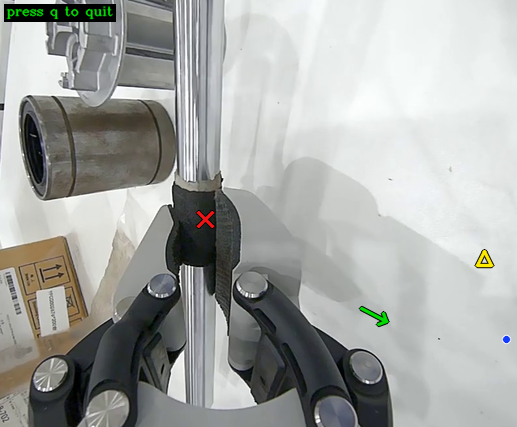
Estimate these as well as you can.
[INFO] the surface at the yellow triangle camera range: 3.6 inches.
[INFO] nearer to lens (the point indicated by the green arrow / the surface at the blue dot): The surface at the blue dot.
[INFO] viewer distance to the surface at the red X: 4.3 inches.
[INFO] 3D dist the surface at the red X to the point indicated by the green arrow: 2.9 inches.
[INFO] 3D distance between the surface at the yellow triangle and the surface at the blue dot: 0.9 inches.
